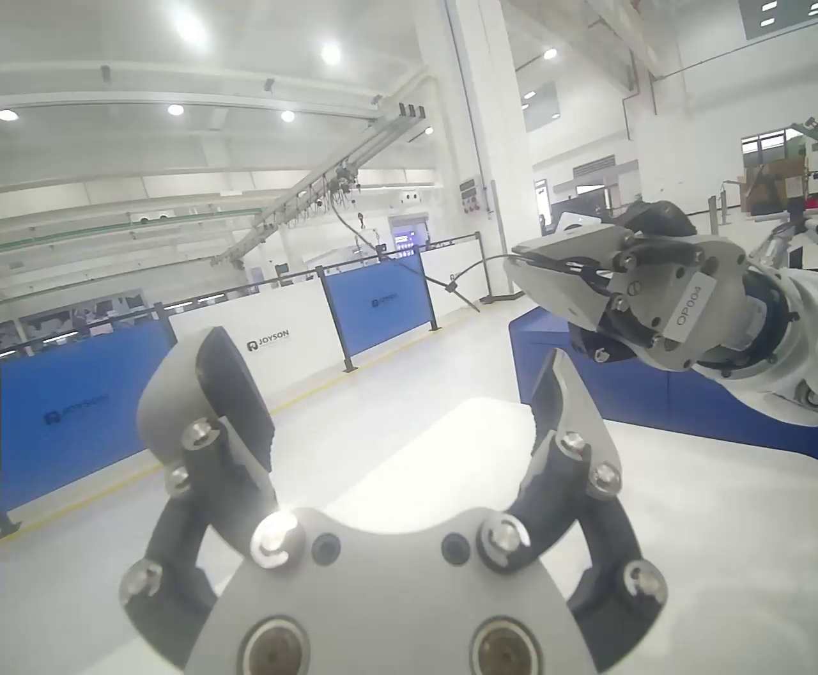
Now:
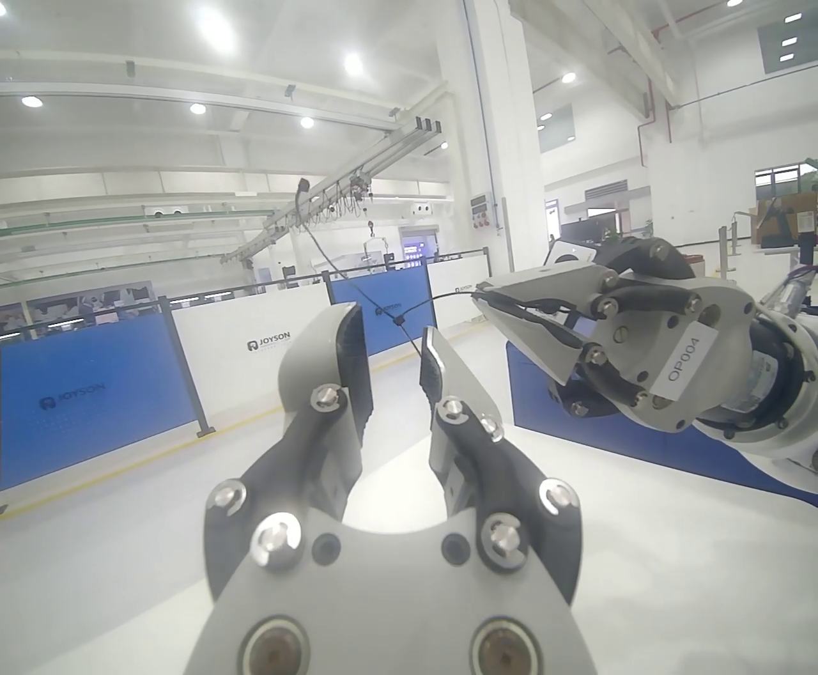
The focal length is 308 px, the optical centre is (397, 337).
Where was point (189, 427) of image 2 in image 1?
hidden
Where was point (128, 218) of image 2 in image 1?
[114, 227]
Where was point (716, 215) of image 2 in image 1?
[704, 185]
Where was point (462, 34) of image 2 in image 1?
[440, 16]
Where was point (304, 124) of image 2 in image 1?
[285, 119]
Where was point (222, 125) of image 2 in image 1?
[201, 125]
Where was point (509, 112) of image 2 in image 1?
[492, 92]
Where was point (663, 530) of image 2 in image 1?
[668, 484]
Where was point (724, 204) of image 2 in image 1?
[712, 174]
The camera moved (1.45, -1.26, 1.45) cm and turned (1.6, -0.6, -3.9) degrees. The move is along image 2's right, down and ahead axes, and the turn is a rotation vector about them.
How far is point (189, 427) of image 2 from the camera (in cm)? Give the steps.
Same point in image 1: hidden, so can't triangulate
Estimated depth ≈ 259.2 cm
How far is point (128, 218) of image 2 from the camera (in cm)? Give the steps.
Same point in image 1: (114, 227)
Lens distortion: too large to triangulate
Estimated depth ≈ 448.3 cm
